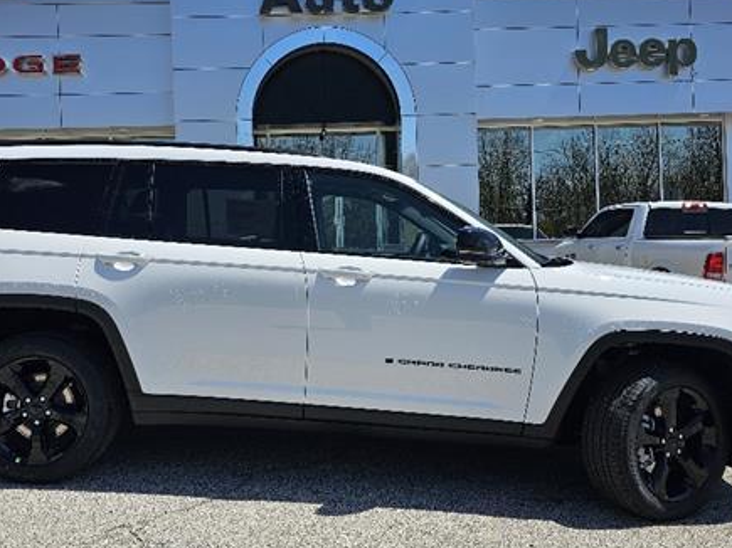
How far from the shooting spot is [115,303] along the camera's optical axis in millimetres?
4162

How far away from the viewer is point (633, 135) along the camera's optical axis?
1708 centimetres

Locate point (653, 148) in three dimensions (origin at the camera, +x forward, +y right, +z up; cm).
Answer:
(1718, 619, 272)

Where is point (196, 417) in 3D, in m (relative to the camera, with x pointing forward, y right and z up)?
(4.25, -0.93, -0.79)

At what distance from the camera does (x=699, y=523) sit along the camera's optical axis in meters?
4.08

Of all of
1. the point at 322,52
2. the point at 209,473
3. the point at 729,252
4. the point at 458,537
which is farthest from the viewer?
the point at 322,52

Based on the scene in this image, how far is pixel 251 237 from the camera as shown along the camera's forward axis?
4254 mm

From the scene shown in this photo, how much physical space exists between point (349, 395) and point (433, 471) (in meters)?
0.88

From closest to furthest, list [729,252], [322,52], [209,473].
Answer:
[209,473]
[729,252]
[322,52]

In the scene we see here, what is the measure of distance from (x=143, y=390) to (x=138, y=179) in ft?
3.93

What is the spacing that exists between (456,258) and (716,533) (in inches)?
72.1

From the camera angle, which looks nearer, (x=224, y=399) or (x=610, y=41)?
(x=224, y=399)

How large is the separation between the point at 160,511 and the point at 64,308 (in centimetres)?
120

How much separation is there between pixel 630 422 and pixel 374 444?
5.62 feet

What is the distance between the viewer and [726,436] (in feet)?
13.8

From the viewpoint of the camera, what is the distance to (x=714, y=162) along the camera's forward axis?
1743cm

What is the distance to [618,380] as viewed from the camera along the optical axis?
13.6ft

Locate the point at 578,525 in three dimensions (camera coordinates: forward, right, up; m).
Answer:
(4.00, 1.05, -1.25)

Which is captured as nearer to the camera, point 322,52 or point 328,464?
point 328,464

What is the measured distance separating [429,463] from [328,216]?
1647 mm

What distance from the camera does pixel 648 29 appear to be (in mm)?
16153

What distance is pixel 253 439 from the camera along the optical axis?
5.14 m
